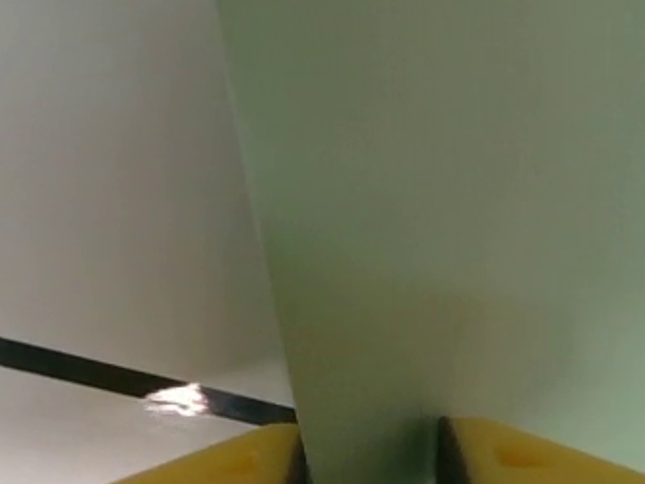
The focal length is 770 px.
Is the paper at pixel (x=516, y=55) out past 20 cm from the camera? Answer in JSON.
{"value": false}
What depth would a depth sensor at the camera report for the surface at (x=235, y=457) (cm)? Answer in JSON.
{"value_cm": 8.1}
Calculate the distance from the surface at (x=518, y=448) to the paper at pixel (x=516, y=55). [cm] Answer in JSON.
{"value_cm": 5.1}
